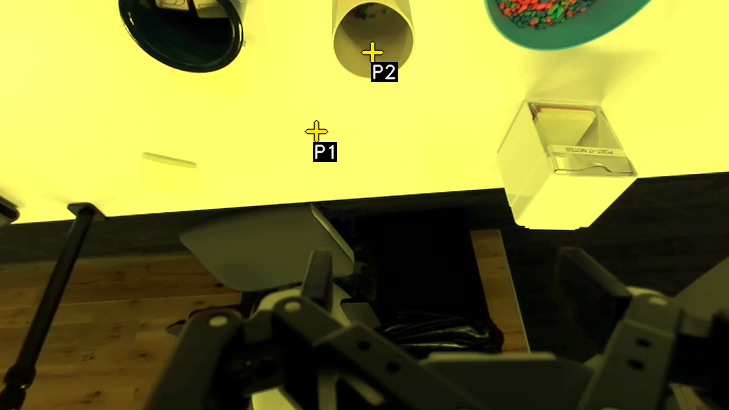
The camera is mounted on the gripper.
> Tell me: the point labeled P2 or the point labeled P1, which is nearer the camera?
The point labeled P2
